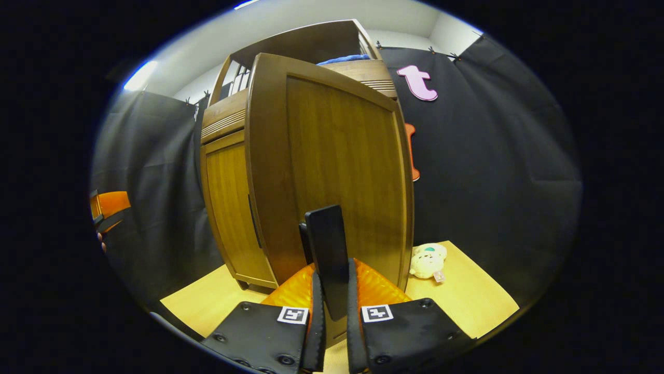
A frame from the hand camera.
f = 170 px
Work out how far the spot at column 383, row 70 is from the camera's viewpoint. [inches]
10 in
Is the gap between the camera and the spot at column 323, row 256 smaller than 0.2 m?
Yes
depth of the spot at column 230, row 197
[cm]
37 cm
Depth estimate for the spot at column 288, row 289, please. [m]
0.09 m
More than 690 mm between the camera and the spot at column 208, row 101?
No
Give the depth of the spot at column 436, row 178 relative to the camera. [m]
0.65 m
